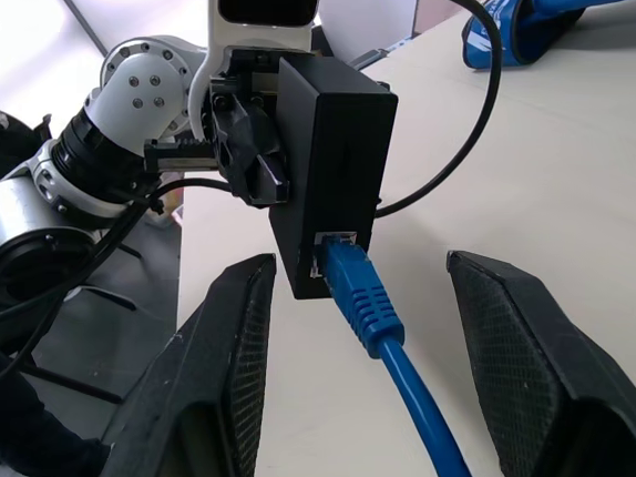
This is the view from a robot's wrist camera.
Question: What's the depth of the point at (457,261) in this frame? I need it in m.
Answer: 0.115 metres.

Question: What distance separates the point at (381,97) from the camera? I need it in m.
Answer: 0.108 metres.

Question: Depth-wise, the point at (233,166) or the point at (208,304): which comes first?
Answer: The point at (208,304).

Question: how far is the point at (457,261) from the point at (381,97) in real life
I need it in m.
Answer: 0.046 metres.

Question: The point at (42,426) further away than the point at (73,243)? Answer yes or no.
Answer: Yes.

